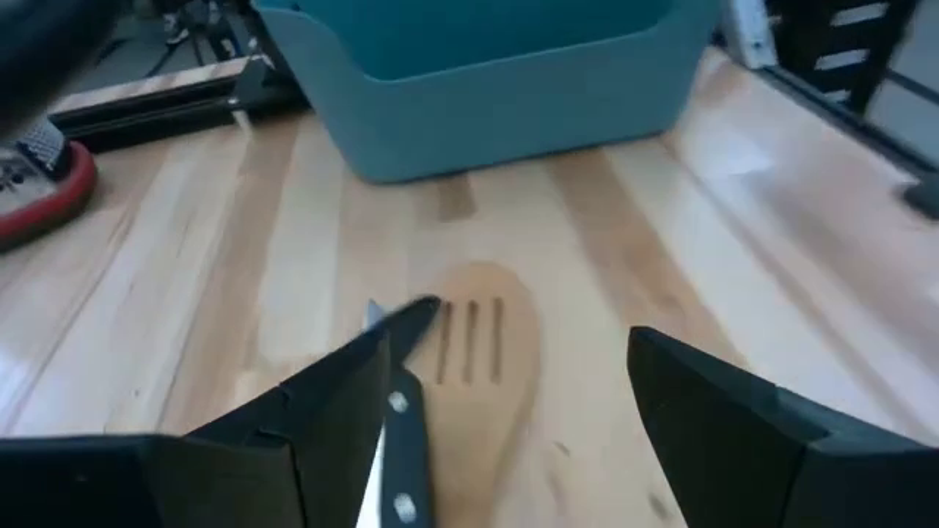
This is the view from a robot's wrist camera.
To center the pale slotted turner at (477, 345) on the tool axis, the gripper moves 0.3in left and 2.1in down.
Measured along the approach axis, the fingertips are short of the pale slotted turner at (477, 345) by 4.0in.
